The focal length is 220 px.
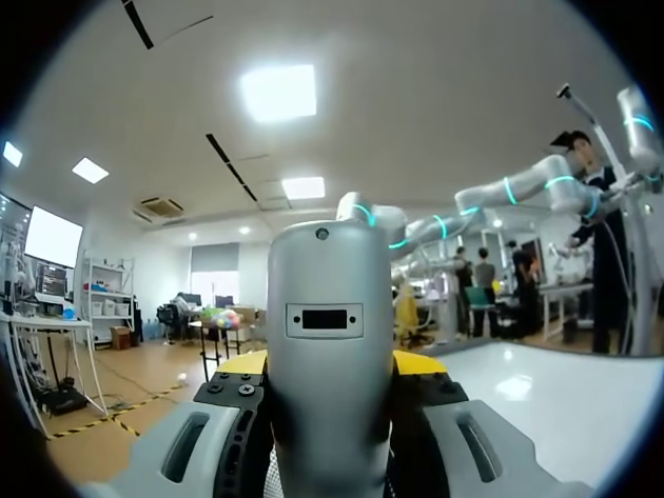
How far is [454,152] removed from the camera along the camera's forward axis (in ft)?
7.90

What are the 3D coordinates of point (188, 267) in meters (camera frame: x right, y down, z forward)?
(-3.832, 0.469, 5.050)

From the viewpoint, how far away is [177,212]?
3.45m

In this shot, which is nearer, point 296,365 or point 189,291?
point 296,365

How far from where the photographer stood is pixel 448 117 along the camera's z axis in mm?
1837

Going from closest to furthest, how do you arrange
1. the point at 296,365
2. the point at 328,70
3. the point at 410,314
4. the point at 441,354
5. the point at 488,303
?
the point at 296,365 < the point at 441,354 < the point at 328,70 < the point at 488,303 < the point at 410,314

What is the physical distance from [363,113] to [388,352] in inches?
91.19

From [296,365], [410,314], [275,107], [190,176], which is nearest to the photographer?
[296,365]

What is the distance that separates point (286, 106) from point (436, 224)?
172.1 cm

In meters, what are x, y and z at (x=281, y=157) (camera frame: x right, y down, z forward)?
(-0.615, -1.130, 2.537)

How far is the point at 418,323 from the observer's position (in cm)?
339.0

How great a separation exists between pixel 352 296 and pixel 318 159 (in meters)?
2.84

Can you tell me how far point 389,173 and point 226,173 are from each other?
2.29 m

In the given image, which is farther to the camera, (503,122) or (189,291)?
(189,291)

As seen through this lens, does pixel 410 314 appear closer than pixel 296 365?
No

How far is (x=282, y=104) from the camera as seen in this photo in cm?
163.8

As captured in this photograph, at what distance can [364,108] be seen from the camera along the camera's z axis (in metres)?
1.85

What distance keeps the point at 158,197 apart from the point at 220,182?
1261 millimetres

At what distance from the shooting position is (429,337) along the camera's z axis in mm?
3515

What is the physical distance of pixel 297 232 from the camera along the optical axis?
7.7cm

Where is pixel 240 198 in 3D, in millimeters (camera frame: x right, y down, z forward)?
(-1513, -850, 3436)

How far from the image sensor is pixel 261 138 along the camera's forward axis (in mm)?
2142

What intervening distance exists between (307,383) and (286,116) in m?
2.20
